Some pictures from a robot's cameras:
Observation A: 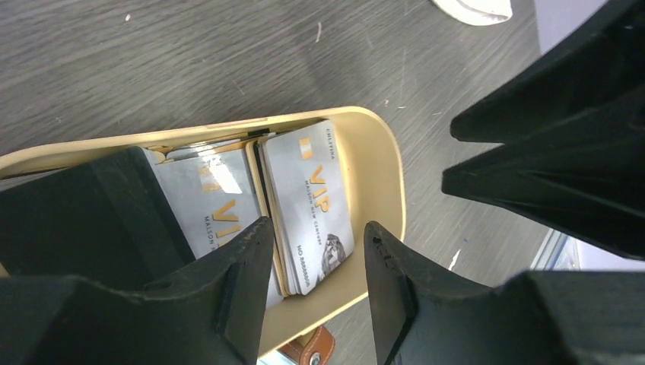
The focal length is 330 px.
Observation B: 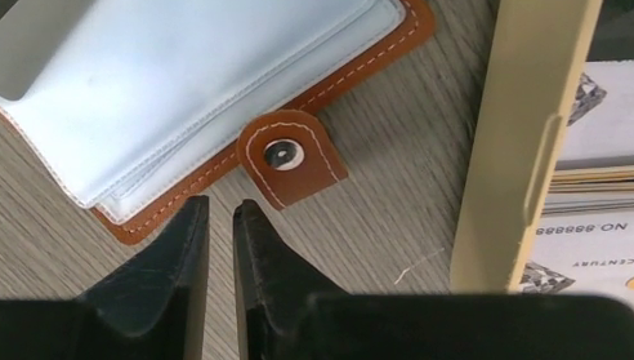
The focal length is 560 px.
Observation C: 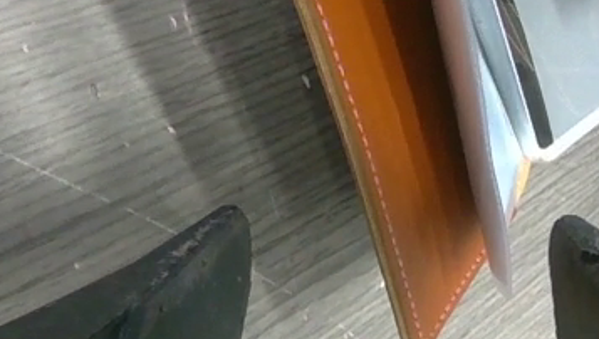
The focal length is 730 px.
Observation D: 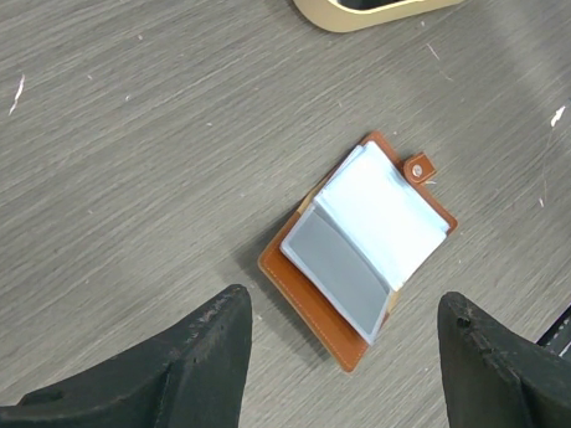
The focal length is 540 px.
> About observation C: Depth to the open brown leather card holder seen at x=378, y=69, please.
The range from the camera to the open brown leather card holder seen at x=378, y=69 is 14.0 centimetres.
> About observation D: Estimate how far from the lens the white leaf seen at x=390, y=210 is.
In camera coordinates, the white leaf seen at x=390, y=210 has a depth of 40.6 centimetres.
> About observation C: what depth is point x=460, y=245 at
Measured from the camera, point x=460, y=245 is 16.9 centimetres away.
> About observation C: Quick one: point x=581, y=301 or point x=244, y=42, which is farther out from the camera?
Measured from the camera, the farther of point x=244, y=42 and point x=581, y=301 is point x=244, y=42.
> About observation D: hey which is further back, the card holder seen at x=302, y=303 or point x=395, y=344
Of the card holder seen at x=302, y=303 and point x=395, y=344, the one sitting further away is point x=395, y=344.
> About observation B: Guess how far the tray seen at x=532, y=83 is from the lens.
The tray seen at x=532, y=83 sits 10.9 centimetres from the camera.
